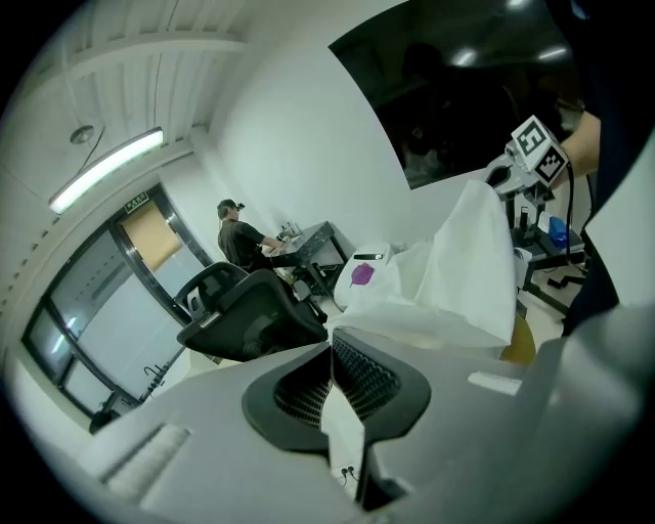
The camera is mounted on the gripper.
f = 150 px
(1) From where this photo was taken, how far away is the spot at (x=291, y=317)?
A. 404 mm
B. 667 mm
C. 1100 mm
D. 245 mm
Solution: B. 667 mm
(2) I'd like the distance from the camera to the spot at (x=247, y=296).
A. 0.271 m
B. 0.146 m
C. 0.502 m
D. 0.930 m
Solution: C. 0.502 m
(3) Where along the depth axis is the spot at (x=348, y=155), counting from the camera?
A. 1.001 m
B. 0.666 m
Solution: A. 1.001 m
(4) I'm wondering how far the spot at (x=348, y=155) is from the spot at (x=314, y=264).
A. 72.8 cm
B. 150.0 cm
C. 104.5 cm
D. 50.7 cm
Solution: C. 104.5 cm
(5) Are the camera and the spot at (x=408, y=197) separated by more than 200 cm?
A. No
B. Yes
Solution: A. No
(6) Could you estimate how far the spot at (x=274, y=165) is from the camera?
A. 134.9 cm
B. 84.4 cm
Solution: A. 134.9 cm
